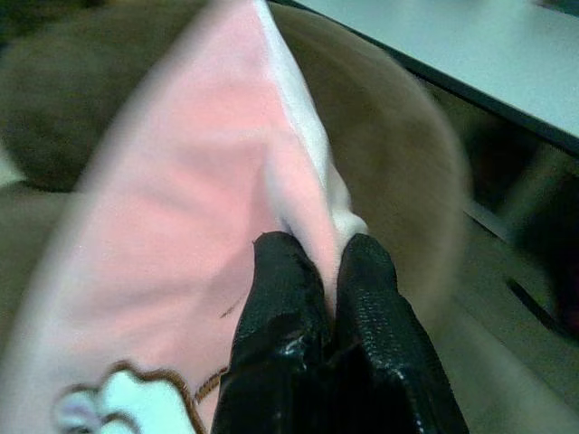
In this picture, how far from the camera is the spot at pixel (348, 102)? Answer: I'd estimate 47.4 cm.
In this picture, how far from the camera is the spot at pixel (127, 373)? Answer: I'd estimate 12.2 cm.
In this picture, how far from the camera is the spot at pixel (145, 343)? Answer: I'd estimate 12.4 cm.
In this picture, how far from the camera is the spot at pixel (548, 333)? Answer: I'd estimate 100.2 cm.
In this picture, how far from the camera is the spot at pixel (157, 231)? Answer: I'd estimate 12.7 cm.
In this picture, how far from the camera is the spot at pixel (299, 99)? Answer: I'd estimate 11.6 cm.
